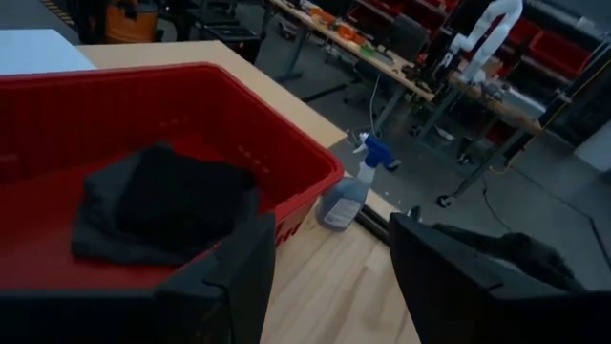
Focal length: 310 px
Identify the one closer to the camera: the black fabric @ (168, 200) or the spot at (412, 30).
the black fabric @ (168, 200)
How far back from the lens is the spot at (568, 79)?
roughly 3.58 m
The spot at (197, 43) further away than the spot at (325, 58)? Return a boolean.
false
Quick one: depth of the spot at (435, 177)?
roughly 3.16 m
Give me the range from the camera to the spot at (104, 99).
roughly 0.59 m
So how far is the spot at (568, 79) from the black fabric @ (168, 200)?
roughly 4.62 m
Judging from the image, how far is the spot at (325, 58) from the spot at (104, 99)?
roughly 4.34 m
